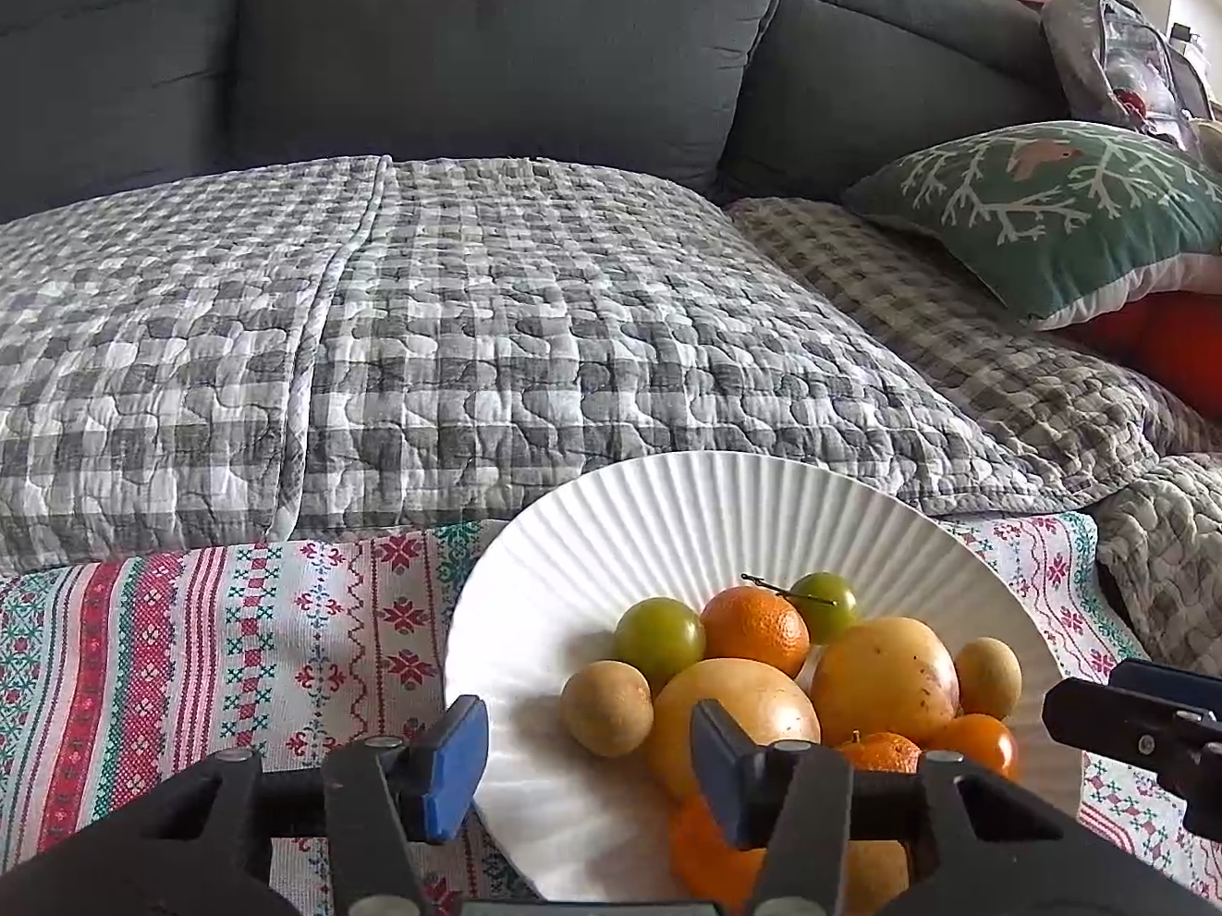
### Between the green snowflake cushion and the white ribbed bowl, which is at greater depth?
The green snowflake cushion.

### How much distance lies between the checked quilt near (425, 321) and the white ribbed bowl near (730, 515), point to point? In inches, please.
6.5 inches.

### From the small brown fruit near (607, 709), how far is the green snowflake cushion near (1063, 210)? In inches, please.
19.1 inches.

